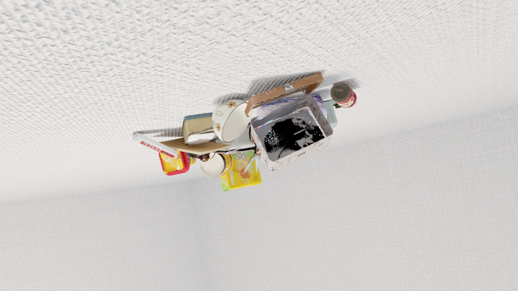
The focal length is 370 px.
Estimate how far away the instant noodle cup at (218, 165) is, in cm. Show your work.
Endpoints: (199, 165), (232, 165)
Actual span ≈ 12.0 cm
Span in pixels = 232 − 199 = 33 px
Depth = focal length × actual span / span in pixels = 370 × 12.0 / 33 = 134.5 cm
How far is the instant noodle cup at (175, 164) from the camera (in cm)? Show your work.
Endpoints: (161, 164), (195, 161)
Actual span ≈ 13.5 cm
Span in pixels = √((195 − 161)² + (164 − 161)²) = 34 px
Depth = focal length × actual span / span in pixels = 370 × 13.5 / 34 = 146.9 cm
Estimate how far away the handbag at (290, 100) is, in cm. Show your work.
Endpoints: (256, 110), (325, 108)
Actual span ≈ 19.7 cm
Span in pixels = √((325 − 256)² + (110 − 108)²) = 69 px
Depth = focal length × actual span / span in pixels = 370 × 19.7 / 69 = 105.6 cm
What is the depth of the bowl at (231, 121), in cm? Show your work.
Endpoints: (231, 99), (231, 142)
Actual span ≈ 10.6 cm
Span in pixels = 142 − 99 = 43 px
Depth = focal length × actual span / span in pixels = 370 × 10.6 / 43 = 91.2 cm
